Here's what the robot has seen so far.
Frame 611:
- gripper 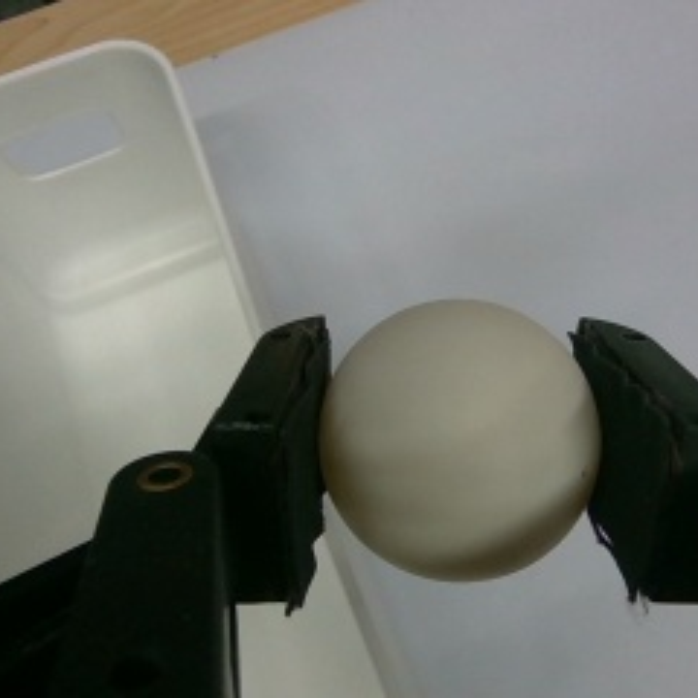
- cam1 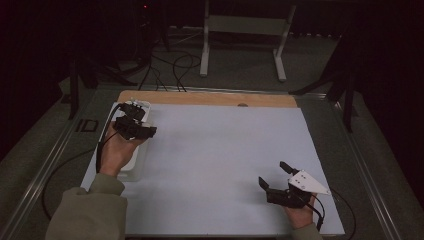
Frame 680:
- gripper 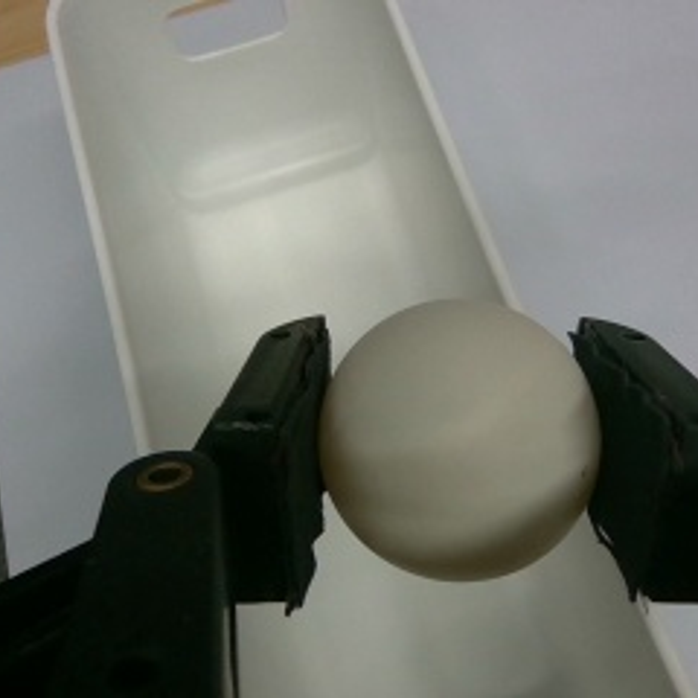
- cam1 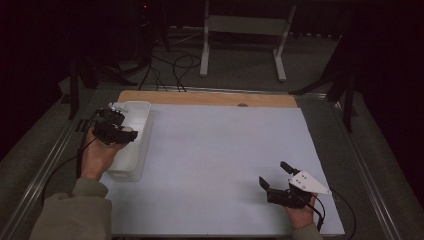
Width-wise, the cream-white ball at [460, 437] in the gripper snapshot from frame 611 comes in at 4.0 cm.
